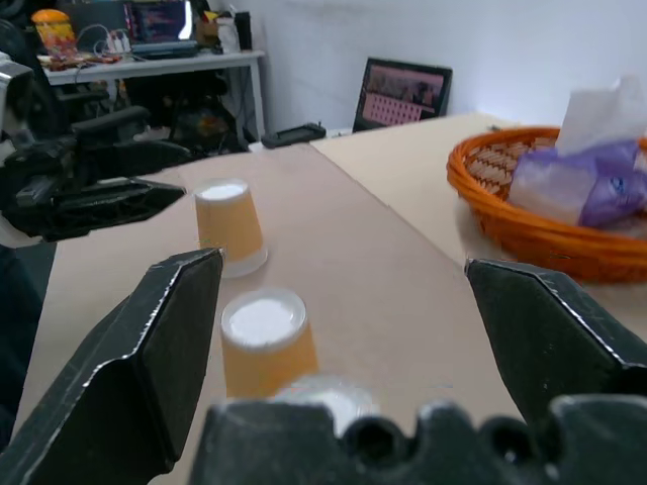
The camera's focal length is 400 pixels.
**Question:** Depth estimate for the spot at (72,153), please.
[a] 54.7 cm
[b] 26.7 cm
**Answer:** b

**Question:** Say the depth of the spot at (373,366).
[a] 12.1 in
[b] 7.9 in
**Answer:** a

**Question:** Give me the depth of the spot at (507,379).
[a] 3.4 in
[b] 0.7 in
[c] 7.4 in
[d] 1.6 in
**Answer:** a

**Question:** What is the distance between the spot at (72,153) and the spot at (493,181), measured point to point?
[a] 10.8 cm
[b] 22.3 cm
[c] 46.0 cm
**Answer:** c

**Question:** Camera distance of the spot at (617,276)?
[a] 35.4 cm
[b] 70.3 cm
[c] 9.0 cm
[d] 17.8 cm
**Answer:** a

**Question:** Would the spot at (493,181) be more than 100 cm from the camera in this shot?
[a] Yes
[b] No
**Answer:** b

